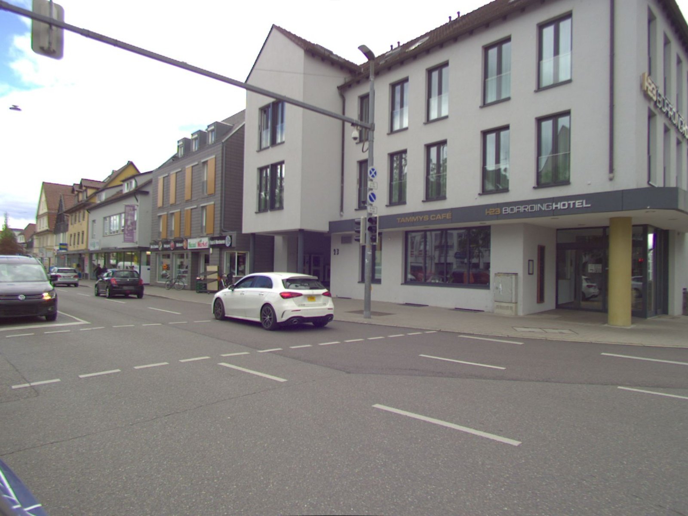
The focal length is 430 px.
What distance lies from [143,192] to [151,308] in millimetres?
23155

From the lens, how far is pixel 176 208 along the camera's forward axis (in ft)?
100

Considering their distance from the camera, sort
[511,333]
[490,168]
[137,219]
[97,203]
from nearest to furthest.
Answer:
[511,333]
[490,168]
[137,219]
[97,203]

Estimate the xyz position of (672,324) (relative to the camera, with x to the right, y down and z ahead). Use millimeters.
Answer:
(10470, 2075, 13836)

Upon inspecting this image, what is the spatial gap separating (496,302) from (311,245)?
46.7ft

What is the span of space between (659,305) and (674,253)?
2.25 metres

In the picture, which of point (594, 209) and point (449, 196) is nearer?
point (594, 209)

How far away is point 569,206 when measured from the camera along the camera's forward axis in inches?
499

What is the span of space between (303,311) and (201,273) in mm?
20963

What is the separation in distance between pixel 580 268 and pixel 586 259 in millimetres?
459

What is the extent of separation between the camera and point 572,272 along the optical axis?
1854 cm

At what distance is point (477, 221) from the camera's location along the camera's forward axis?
15026 millimetres

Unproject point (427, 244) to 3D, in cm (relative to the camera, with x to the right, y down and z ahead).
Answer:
(350, -56, 1814)

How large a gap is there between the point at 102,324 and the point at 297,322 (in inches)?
238

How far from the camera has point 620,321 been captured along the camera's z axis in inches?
506

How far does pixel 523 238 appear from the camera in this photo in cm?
1491

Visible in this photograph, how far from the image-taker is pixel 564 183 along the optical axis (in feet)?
46.3

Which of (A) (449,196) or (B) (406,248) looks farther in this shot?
(B) (406,248)

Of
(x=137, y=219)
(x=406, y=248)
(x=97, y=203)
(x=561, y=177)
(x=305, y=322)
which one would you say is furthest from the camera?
(x=97, y=203)

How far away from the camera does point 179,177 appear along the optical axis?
3035cm

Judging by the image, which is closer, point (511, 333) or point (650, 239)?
point (511, 333)

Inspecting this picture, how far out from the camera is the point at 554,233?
652 inches

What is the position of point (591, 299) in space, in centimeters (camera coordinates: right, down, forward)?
(1055, 175, 1852)
